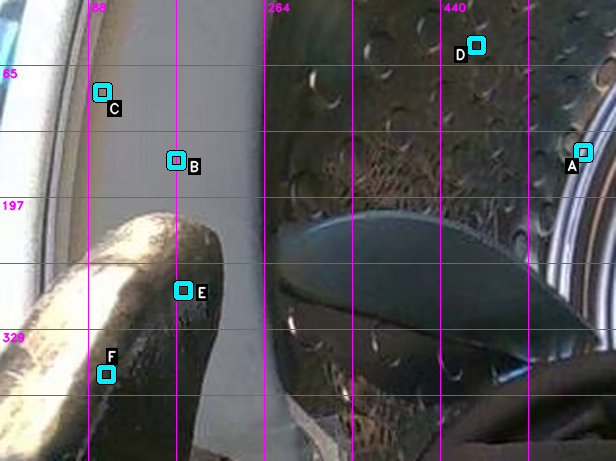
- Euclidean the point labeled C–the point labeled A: 0.47 m
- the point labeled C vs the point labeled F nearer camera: The point labeled F
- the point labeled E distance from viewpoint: 0.08 m
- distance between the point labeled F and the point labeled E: 0.02 m
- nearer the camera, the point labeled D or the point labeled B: The point labeled B
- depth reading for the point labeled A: 0.59 m
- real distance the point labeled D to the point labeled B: 0.29 m
